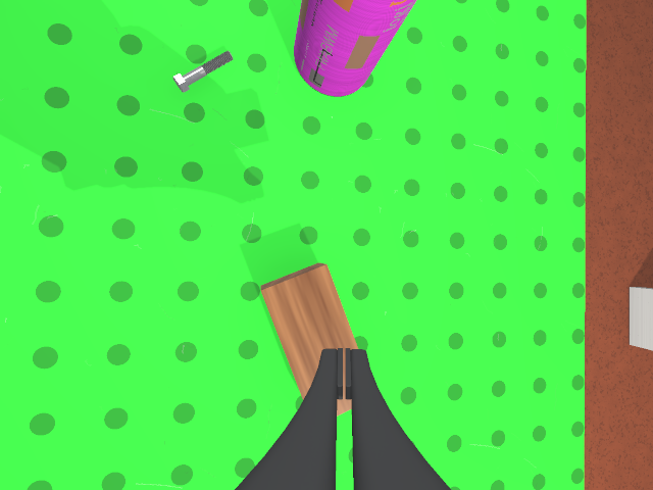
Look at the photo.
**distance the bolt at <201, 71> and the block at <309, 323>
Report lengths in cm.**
Just about 16.3 centimeters.

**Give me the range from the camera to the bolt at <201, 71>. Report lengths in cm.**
18.8 centimeters.

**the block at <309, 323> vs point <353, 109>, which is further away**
point <353, 109>

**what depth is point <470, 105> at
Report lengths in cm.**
23.5 centimeters from the camera.

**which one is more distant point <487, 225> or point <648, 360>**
The farther one is point <648, 360>.

